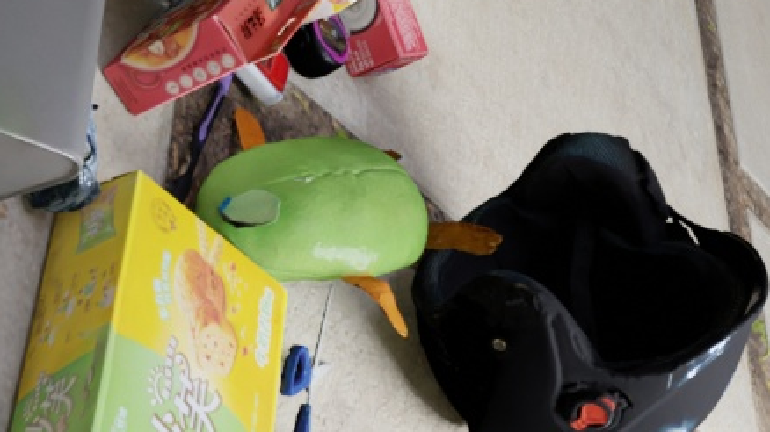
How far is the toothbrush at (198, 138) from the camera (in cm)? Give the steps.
Edges: (223, 76), (175, 197)
Physical size across the view: about 9.5 cm
Apparent size = sqrt((223 - 175)^2 + (197 - 76)^2) = 130 px
Focal length: about 1610 px
Depth = focal length * physical size / apparent size = 1610 * 9.5 / 130 = 117.7 cm
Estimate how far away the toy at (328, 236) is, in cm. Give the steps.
Edges: (233, 122), (500, 242)
Physical size across the view: about 21.1 cm
Apparent size = sqrt((500 - 233)^2 + (242 - 122)^2) = 293 px
Depth = focal length * physical size / apparent size = 1610 * 21.1 / 293 = 115.9 cm
